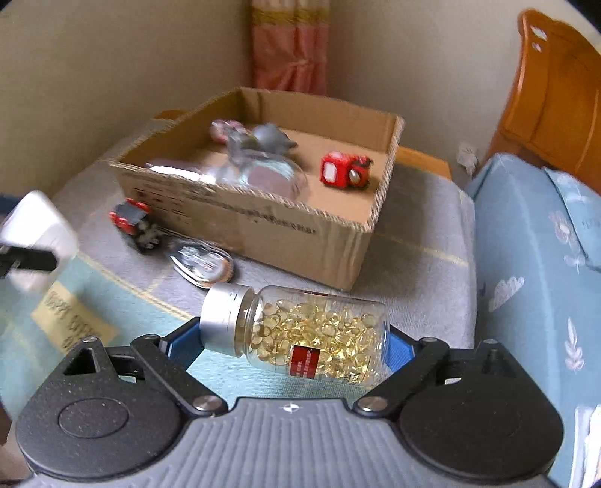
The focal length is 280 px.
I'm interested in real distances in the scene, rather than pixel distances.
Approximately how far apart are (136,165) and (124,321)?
164 millimetres

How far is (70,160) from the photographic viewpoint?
14.51 inches

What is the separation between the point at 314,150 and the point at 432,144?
944mm

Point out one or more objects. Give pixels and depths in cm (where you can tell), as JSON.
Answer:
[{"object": "clear capsule bottle", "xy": [311, 334]}, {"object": "red toy", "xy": [343, 173], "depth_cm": 27.5}]

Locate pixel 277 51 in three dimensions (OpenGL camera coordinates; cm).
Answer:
(-4.8, 63.9, -69.2)

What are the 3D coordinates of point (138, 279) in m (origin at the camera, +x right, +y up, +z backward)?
(-0.148, -0.021, -0.238)

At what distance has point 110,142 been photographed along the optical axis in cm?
44.6

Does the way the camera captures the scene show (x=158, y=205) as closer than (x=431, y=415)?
No

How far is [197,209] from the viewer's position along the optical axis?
0.22 meters

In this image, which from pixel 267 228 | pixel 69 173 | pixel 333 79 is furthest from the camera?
pixel 333 79

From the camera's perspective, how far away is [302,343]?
117mm

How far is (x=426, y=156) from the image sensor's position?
40.1 cm

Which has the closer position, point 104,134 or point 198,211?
point 198,211

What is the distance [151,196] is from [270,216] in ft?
0.42

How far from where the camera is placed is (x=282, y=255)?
22.5 centimetres

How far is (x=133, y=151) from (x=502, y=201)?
887 millimetres

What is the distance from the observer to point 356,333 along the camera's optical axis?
0.12 metres

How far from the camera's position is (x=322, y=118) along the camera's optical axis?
1.201 feet
